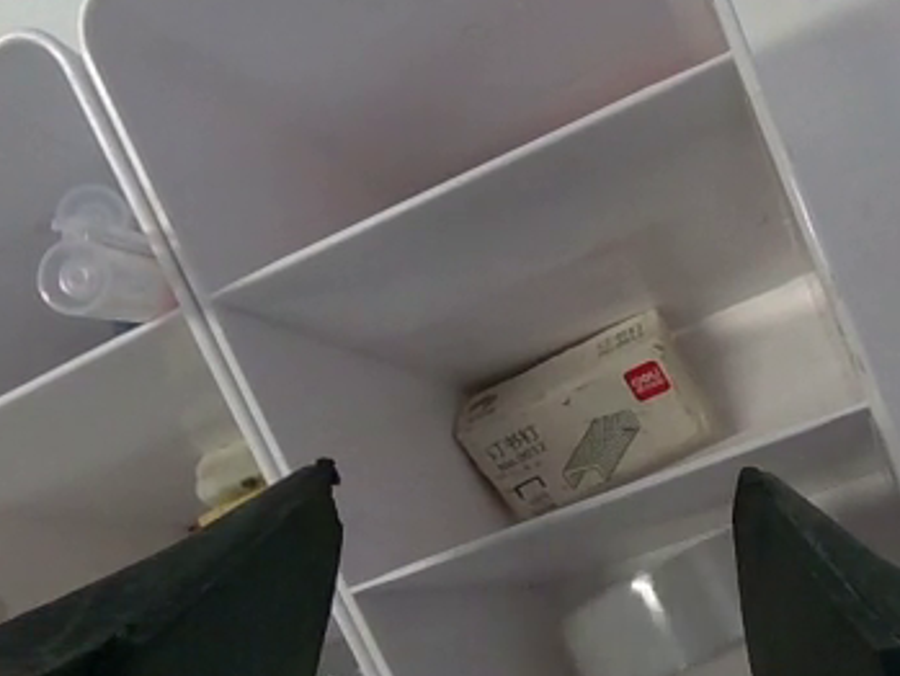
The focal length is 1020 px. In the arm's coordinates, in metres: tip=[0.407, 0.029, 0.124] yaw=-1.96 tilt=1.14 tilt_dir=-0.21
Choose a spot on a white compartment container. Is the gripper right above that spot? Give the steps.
White compartment container: pixel (442, 130)
Where the gripper would land: (591, 512)
Offset right in the picture: about -0.041 m
Offset up in the picture: about 0.085 m
Picture right, in the arm's axes = (cos(yaw), sin(yaw)) = (cos(-1.96), sin(-1.96)) = (-0.379, -0.925)
Picture up, in the arm's axes = (-sin(yaw), cos(yaw)) = (0.925, -0.379)
Move = offset right * picture right + offset up * picture up = -0.041 * (-0.379, -0.925) + 0.085 * (0.925, -0.379) = (0.094, 0.006) m
New position = tip + move = (0.407, 0.029) + (0.094, 0.006) = (0.501, 0.035) m
Distance to move = sqrt(0.094^2 + 0.006^2) = 0.094 m
Lined up (within 0.02 m)? 0.094 >= 0.02, so no
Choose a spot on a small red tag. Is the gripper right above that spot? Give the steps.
Small red tag: pixel (648, 380)
Where the gripper would land: (591, 512)
Offset right in the picture: about -0.005 m (as if seen from straight overhead; perspective puts the point's pixel right of the landing spot)
Offset up in the picture: about 0.034 m
Picture right, in the arm's axes = (cos(yaw), sin(yaw)) = (cos(-1.96), sin(-1.96)) = (-0.379, -0.925)
Picture up, in the arm's axes = (-sin(yaw), cos(yaw)) = (0.925, -0.379)
Move = offset right * picture right + offset up * picture up = -0.005 * (-0.379, -0.925) + 0.034 * (0.925, -0.379) = (0.033, -0.008) m
New position = tip + move = (0.407, 0.029) + (0.033, -0.008) = (0.440, 0.021) m
Distance to move = sqrt(0.033^2 + (-0.008)^2) = 0.034 m
Lined up (within 0.02 m)? 0.034 >= 0.02, so no
